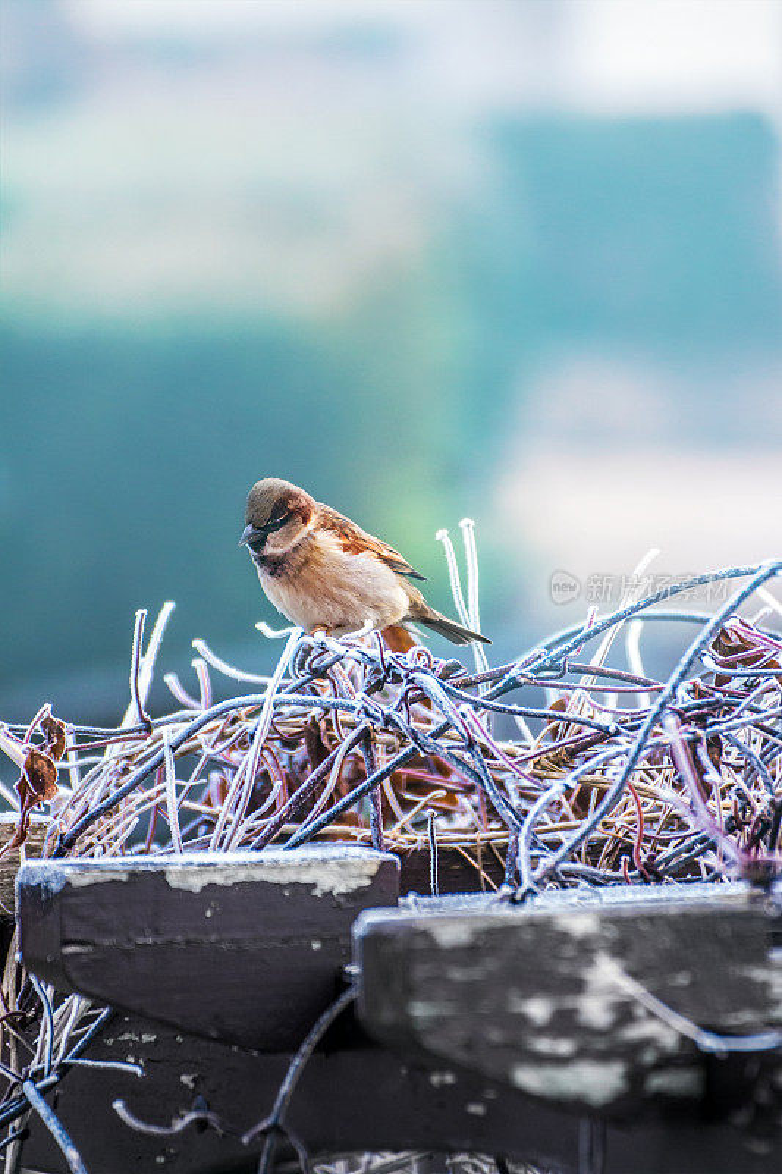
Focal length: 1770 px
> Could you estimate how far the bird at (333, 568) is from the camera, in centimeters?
84.7
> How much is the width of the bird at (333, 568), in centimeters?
5.5
